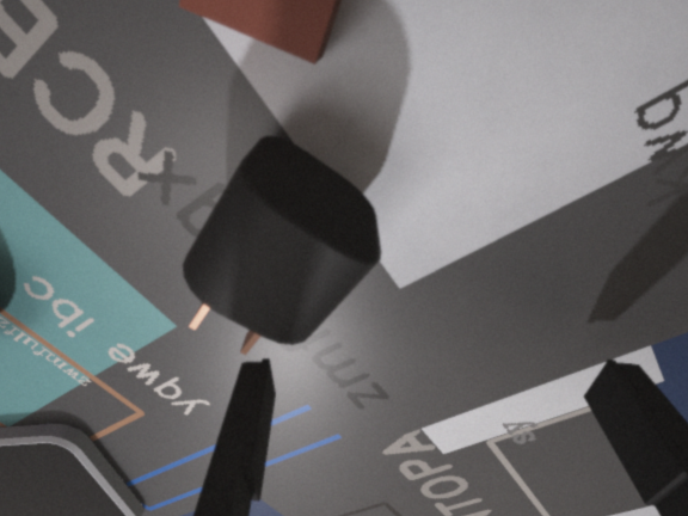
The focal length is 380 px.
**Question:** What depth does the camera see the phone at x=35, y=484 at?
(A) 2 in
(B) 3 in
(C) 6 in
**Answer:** (C)

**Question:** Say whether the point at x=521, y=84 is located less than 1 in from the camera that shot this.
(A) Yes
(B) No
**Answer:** (B)

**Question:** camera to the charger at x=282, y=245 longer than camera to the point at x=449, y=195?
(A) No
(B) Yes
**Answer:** (A)

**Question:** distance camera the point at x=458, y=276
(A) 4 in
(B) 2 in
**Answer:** (A)

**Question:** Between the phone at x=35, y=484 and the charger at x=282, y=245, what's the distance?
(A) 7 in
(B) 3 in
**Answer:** (A)

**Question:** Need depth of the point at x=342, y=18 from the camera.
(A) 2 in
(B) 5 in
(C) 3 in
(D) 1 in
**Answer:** (C)

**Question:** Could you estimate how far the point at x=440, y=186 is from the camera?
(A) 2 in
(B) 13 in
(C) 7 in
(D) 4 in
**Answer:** (D)

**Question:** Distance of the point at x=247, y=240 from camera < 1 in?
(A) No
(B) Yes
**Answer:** (A)

